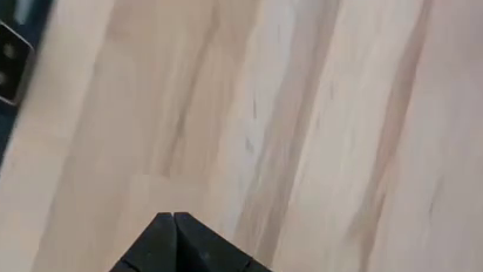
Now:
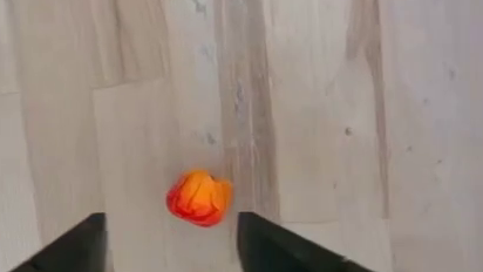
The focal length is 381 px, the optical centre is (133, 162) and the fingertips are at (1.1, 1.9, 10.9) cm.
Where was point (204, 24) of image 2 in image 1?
[248, 160]
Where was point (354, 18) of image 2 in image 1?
[362, 208]
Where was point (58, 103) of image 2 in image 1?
[100, 168]
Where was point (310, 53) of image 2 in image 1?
[320, 220]
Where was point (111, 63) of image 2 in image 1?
[160, 158]
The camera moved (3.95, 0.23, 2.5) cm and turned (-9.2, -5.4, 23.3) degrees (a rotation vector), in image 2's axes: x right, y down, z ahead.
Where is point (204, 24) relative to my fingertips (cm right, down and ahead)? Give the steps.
Same point in image 1: (248, 160)
Lens distortion: small
With the camera's turn undone = (248, 160) rotated by (9.2, 5.4, -23.3) degrees = (267, 43)
Shift in x = 267 - 204 = 63 px
Pixels from centre = 267 - 133 = 134 px
Depth = (focal length * move right - pixels from centre * move ahead) / shift = (381 * 3.95 - 134 * 2.5) / 63 = (1504.95 - 335) / 63 = 1169.95 / 63 = 18.6 cm
Right of the camera ~ 3.5 cm
Down from the camera ~ -6.9 cm
Offset = (right, down, depth) - fingertips = (3.5, -6.9, 18.6) - (1.1, 1.9, 10.9) = (2.4, -8.8, 7.7) cm
If I closed now, would that point be between the fingertips? no
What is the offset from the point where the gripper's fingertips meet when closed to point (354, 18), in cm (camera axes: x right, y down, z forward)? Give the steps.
Same point in image 1: (362, 208)
Lens distortion: small
With the camera's turn undone = (362, 208) rotated by (9.2, 5.4, -23.3) degrees = (403, 40)
Shift in x = 403 - 354 = 49 px
Pixels from centre = 403 - 133 = 270 px
Depth = (focal length * move right - pixels from centre * move ahead) / shift = (381 * 3.95 - 270 * 2.5) / 49 = (1504.95 - 675) / 49 = 829.95 / 49 = 16.9 cm
Right of the camera ~ 10.0 cm
Down from the camera ~ -6.5 cm
Offset = (right, down, depth) - fingertips = (10.0, -6.5, 16.9) - (1.1, 1.9, 10.9) = (8.9, -8.4, 6.0) cm
If I closed now, would that point be between the fingertips? no
